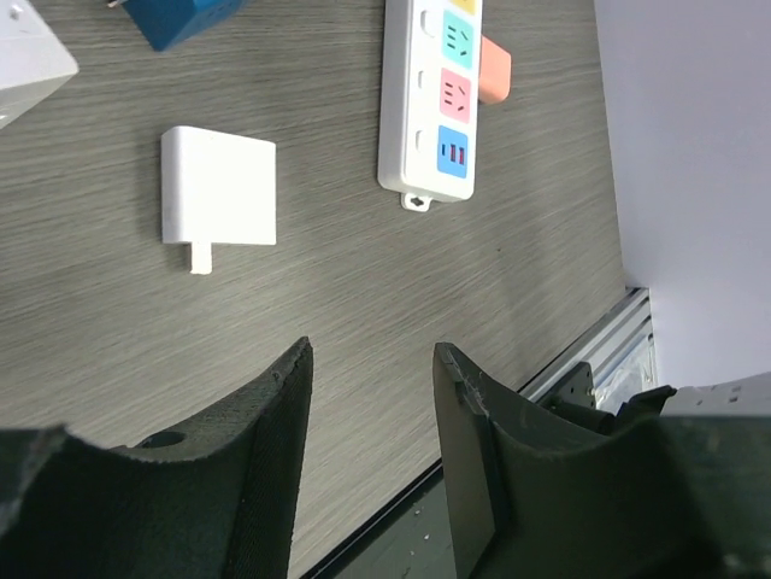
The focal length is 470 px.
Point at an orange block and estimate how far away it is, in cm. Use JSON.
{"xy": [496, 60], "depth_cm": 38.6}
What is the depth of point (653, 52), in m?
0.577
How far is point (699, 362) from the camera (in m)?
0.679
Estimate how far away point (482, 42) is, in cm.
37.3
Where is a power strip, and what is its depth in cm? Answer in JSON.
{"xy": [431, 45], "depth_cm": 33.1}
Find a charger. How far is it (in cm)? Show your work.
Pixel: (218, 175)
Endpoints: (162, 200), (275, 200)
Size in pixels = 275 - 162 = 113 px
Physical size: about 5.6 cm
Depth = focal length * physical size / size in pixels = 470 * 5.6 / 113 = 23.3 cm
